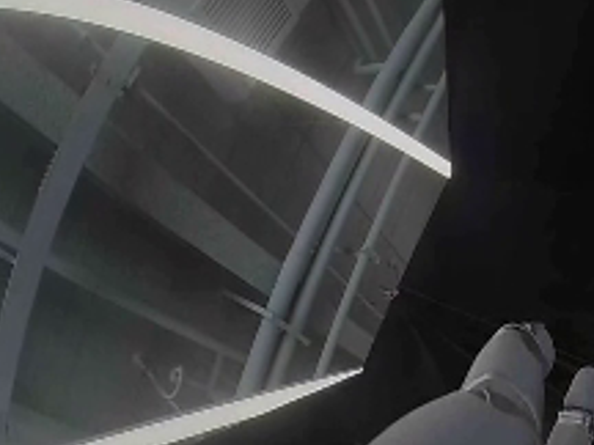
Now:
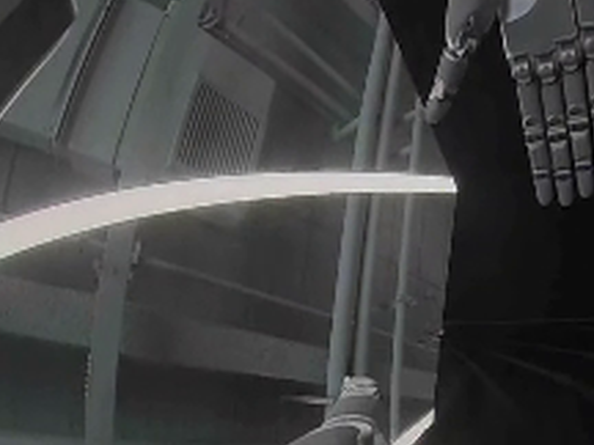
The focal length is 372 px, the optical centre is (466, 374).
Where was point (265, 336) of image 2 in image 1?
[226, 222]
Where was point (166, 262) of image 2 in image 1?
[157, 101]
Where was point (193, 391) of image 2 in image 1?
[141, 240]
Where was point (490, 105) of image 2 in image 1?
[506, 112]
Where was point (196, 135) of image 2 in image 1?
out of view
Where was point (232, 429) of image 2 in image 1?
[166, 296]
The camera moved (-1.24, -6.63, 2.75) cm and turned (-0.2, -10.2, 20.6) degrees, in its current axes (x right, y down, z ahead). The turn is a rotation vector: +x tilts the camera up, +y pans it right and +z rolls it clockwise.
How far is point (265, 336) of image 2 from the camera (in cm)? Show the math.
Same point in image 1: (226, 222)
Lens distortion: too large to triangulate
Depth by eye ≈ 224.9 cm
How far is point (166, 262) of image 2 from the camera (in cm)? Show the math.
Same point in image 1: (157, 101)
Lens distortion: too large to triangulate
Depth by eye ≈ 173.6 cm
